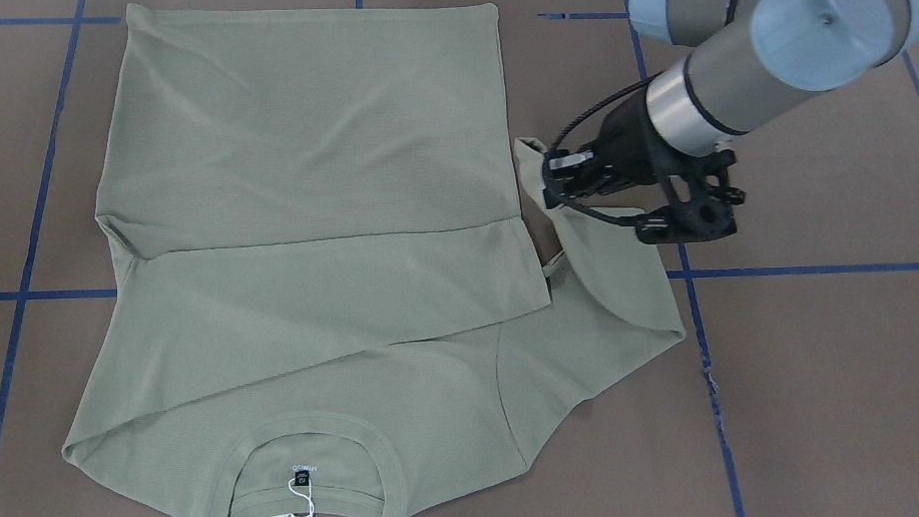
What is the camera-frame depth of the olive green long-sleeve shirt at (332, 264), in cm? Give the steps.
Edges: (115, 271), (548, 258)
True span ≈ 51.4 cm
Span in the image = √((548 - 115)² + (271 - 258)²) = 433 px
Focal length ≈ 690 px
Depth = focal length · true span / span in the image = 690 · 51.4 / 433 = 81.9 cm
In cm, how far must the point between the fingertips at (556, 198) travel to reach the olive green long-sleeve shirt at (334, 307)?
29.0
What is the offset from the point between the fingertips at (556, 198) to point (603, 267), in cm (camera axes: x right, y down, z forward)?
8.4, 8.4, 12.8
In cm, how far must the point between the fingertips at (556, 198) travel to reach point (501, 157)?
19.9
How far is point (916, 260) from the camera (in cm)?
88.1
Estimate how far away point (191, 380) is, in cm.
77.5
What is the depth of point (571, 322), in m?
0.822
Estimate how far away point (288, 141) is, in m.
0.903
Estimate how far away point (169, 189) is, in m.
0.873
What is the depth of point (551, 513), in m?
0.737
